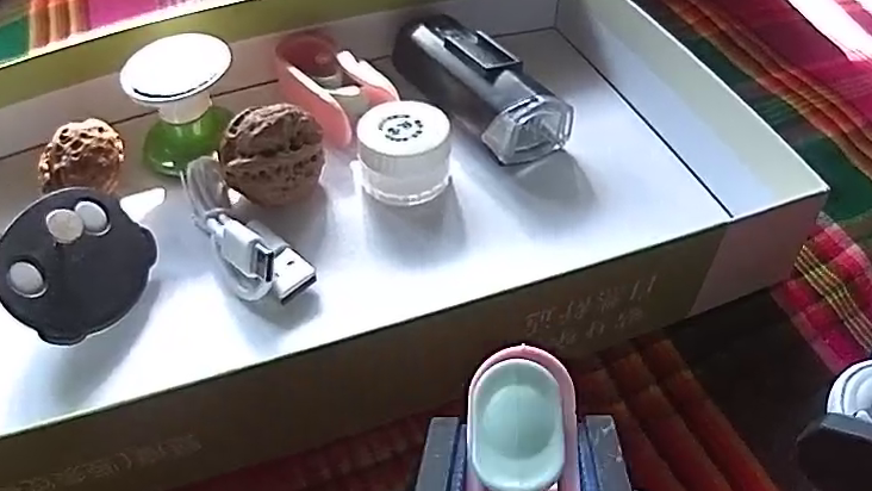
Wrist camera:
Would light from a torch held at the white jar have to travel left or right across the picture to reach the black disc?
left
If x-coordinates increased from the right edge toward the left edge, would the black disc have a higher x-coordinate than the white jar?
yes
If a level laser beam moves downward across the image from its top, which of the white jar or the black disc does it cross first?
the white jar
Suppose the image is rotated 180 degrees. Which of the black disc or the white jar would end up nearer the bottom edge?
the white jar
